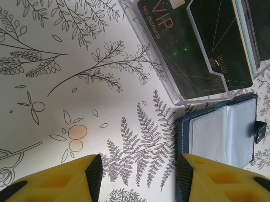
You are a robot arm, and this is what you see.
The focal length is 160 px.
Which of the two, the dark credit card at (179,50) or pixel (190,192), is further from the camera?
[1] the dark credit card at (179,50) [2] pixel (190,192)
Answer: [1]
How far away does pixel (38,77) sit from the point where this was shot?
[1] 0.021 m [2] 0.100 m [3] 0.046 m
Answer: [2]
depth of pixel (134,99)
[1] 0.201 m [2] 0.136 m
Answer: [2]
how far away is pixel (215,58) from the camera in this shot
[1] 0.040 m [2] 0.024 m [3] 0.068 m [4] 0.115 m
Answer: [4]
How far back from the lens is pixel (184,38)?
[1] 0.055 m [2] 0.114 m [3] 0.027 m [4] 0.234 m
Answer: [2]
